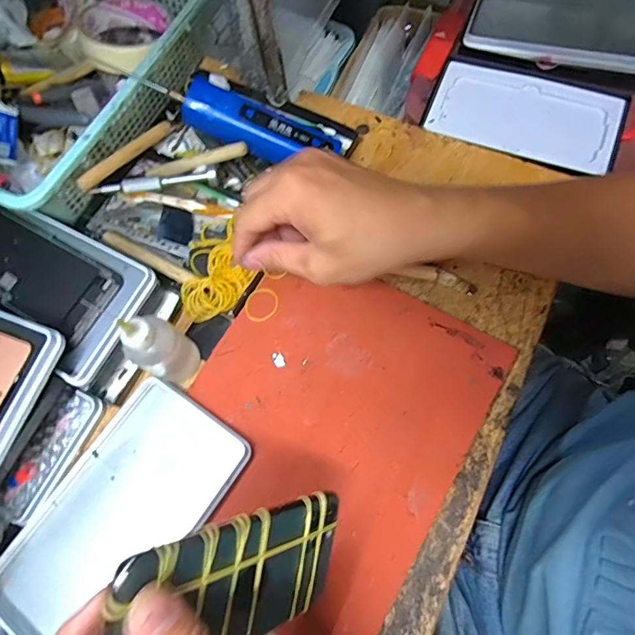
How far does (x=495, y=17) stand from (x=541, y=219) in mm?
317

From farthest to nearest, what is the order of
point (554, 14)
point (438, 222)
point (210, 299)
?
1. point (554, 14)
2. point (210, 299)
3. point (438, 222)

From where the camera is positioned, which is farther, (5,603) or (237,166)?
(237,166)

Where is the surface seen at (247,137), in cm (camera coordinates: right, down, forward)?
(-5.8, -14.8, 37.8)

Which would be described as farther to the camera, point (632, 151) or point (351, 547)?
point (632, 151)

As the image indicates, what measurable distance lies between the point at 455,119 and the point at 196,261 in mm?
280

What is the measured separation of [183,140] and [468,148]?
265 millimetres

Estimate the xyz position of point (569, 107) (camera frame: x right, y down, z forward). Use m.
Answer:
(0.239, -0.199, 0.436)

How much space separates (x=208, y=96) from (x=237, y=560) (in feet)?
1.087

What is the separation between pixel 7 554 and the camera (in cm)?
32.0

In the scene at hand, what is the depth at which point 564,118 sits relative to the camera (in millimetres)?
433

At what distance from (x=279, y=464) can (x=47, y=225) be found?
0.268m

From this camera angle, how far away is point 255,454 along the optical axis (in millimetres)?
338

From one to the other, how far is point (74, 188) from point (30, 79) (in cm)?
12.8

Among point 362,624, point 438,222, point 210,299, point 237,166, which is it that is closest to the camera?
point 438,222

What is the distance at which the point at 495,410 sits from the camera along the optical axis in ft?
1.123

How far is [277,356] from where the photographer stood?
14.35 inches

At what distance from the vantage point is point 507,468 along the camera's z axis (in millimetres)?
458

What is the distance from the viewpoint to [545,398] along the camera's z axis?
48.8 cm

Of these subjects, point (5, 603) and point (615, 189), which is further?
point (5, 603)

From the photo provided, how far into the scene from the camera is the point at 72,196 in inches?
15.16

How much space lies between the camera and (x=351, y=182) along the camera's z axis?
0.883 ft

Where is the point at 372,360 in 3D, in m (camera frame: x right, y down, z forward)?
(0.042, 0.033, 0.357)
